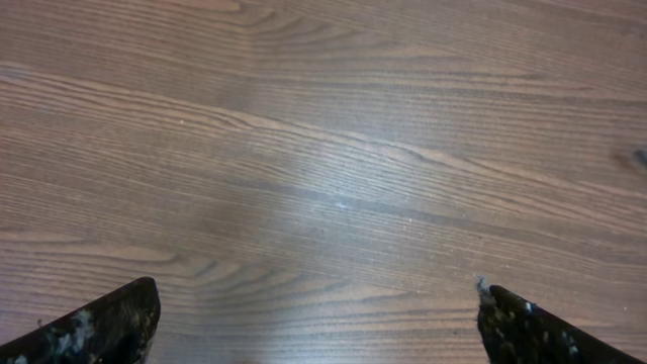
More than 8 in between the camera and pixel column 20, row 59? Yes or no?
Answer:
yes
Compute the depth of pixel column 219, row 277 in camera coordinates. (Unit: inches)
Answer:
13.6 in
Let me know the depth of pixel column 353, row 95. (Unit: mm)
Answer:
374 mm
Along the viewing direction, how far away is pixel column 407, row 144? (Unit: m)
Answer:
0.377 m
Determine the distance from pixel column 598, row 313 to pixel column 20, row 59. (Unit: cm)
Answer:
70.7 cm
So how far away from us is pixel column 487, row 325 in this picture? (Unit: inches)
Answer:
3.6 in
